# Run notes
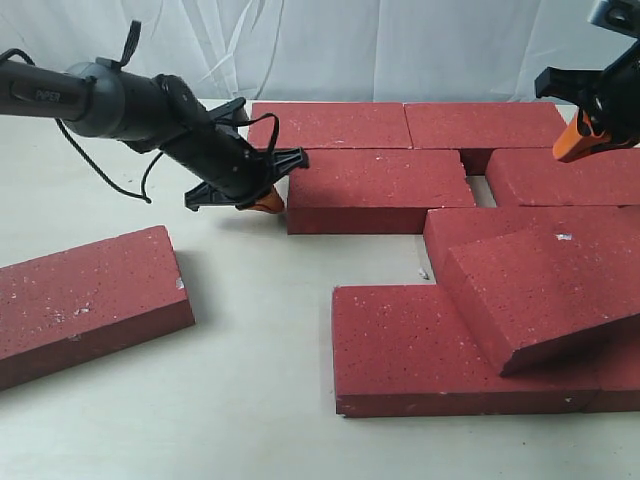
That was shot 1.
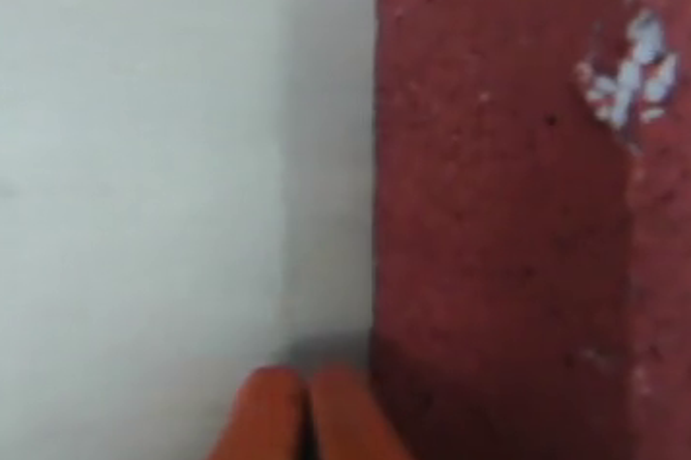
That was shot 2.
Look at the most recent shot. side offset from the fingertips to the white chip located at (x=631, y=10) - 3 cm to the right
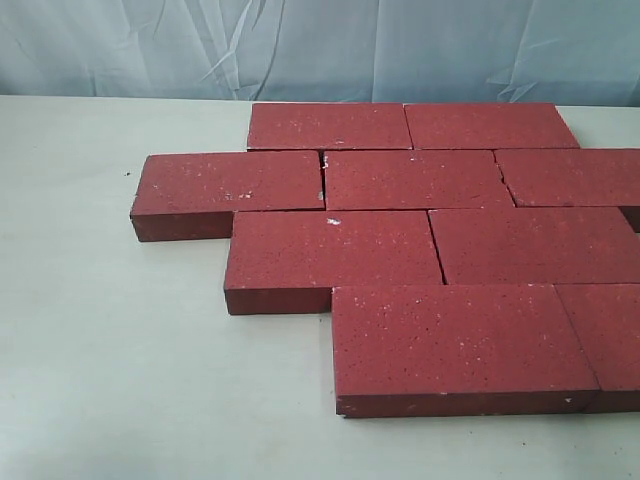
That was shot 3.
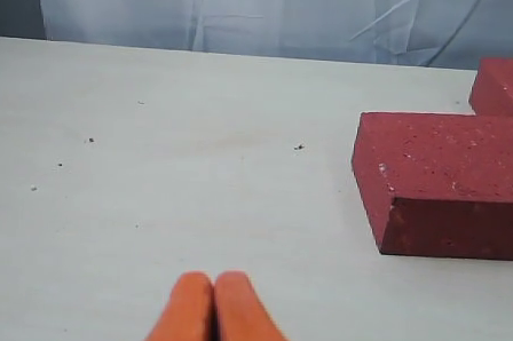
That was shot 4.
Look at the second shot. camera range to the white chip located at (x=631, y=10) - 9 cm
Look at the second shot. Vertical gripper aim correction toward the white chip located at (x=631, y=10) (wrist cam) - up
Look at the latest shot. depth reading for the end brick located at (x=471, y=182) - 38 cm
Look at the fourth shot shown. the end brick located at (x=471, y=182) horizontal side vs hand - right
